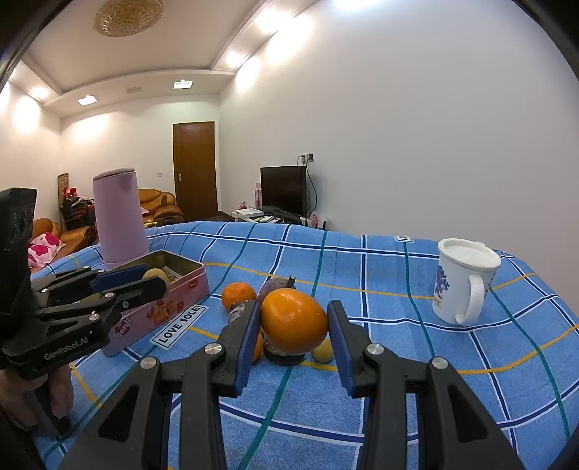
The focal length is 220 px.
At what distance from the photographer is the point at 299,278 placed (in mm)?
366

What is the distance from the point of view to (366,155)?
53.74 inches

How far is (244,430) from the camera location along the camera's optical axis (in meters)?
0.128

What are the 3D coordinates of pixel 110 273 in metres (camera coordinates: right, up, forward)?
(-0.153, -0.021, 0.140)

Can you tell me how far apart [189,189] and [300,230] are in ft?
14.018

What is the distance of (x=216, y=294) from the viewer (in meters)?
0.329

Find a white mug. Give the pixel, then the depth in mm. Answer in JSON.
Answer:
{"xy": [463, 282], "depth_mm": 208}

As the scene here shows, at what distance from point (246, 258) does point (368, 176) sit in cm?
126.2

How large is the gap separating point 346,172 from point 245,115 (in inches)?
84.39

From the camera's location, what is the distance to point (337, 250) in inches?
15.29

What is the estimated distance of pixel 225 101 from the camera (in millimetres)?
3410

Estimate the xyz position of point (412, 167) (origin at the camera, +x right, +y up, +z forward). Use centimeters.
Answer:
(70.8, 48.2, 110.8)

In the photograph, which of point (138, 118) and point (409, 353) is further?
point (138, 118)

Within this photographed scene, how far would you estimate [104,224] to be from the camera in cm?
38.1

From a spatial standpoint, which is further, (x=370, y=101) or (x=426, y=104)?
(x=370, y=101)

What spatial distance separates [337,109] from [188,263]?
5.415ft

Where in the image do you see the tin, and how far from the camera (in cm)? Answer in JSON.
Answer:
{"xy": [163, 311], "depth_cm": 25.1}

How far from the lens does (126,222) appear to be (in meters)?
0.410

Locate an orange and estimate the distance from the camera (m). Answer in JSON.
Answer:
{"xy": [292, 322], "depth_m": 0.106}

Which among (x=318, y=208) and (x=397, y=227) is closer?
(x=397, y=227)
